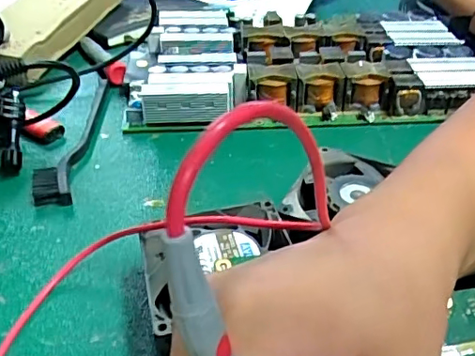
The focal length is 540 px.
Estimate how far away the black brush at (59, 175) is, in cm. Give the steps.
Edge pixels: (100, 79), (53, 204)
True size across the line of sight ≈ 10.8 cm
Size in pixels = √((100 - 53)² + (204 - 79)²) = 134 px
Distance = focal length × true size / size in pixels = 540 × 10.8 / 134 = 43.5 cm
